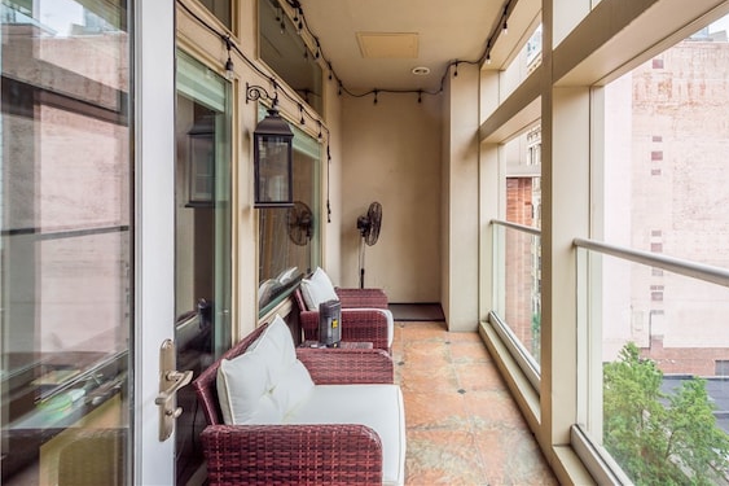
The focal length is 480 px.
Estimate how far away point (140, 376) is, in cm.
108.8
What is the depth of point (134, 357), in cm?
108.5
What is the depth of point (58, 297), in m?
1.043
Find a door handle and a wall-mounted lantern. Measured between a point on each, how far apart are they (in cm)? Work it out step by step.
Door handle: pixel (170, 389), depth: about 115.6 cm
Wall-mounted lantern: pixel (272, 156), depth: about 244.6 cm
Offset in the image plane: about 71.2 cm
Depth offset = 244.6 - 115.6 = 129.0 cm
Distance = sqrt(offset in the image plane^2 + depth offset^2) = sqrt(71.2^2 + 129.0^2) = 147.3 cm
